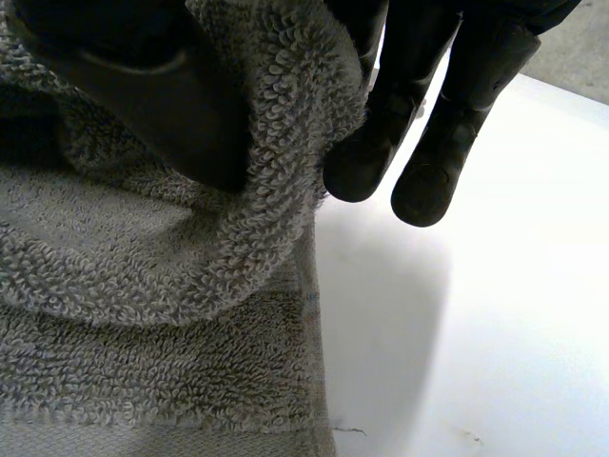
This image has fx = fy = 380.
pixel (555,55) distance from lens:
0.579 metres.
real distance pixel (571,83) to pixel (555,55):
0.051 metres.
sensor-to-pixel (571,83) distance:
0.586 metres.
